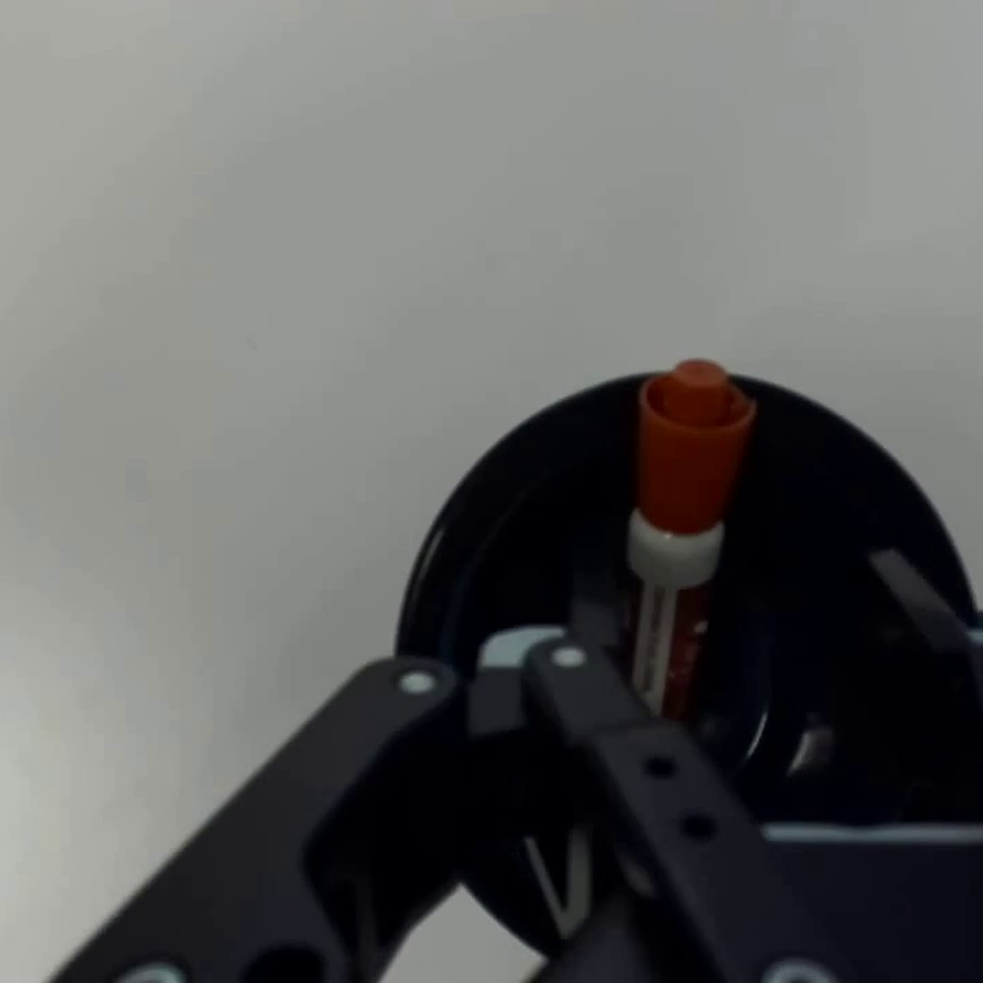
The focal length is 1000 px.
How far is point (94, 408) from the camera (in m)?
0.253
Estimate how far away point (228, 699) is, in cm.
24.5
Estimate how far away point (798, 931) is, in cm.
7.4
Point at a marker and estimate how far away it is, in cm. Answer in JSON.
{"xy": [695, 411], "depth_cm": 16.0}
